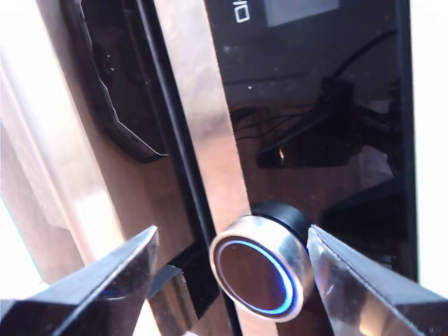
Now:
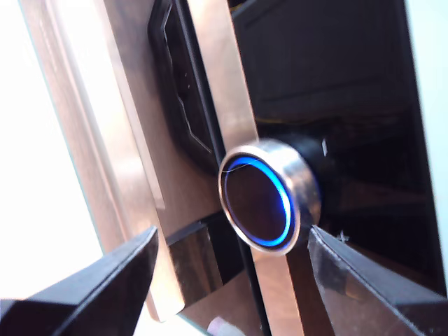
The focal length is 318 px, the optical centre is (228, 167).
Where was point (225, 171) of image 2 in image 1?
[220, 244]
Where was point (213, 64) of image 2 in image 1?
[202, 133]
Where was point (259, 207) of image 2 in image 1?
[257, 279]
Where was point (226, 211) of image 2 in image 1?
[218, 277]
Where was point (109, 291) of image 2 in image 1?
on the gripper
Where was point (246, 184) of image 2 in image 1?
[244, 259]
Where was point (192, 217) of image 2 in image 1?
[165, 263]
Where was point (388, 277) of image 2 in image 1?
on the gripper
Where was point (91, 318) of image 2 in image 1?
on the gripper
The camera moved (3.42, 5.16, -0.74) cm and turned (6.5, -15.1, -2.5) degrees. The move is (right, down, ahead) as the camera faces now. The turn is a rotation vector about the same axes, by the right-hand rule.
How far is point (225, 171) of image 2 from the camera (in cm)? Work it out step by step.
In image 1: (220, 244)
Lens distortion: small
Corrected for the turn = (220, 244) rotated by (-6.5, 15.1, 2.5) degrees = (302, 288)
Disparity in y = 288 - 171 = 117 px
Pixels from centre = 288 - 167 = 121 px
Depth = (focal length * move down - pixels from centre * move ahead) / disparity = (318 * 5.16 - 121 * (-0.74)) / 117 = (1640.88 - (-89.54)) / 117 = 1730.42 / 117 = 14.8 cm
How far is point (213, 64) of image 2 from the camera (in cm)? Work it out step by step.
In image 1: (202, 133)
Lens distortion: small
Corrected for the turn = (202, 133) rotated by (-6.5, 15.1, 2.5) degrees = (287, 170)
Disparity in y = 170 - 64 = 106 px
Pixels from centre = 170 - 167 = 3 px
Depth = (focal length * move down - pixels from centre * move ahead) / disparity = (318 * 5.16 - 3 * (-0.74)) / 106 = (1640.88 - (-2.22)) / 106 = 1643.1 / 106 = 15.5 cm
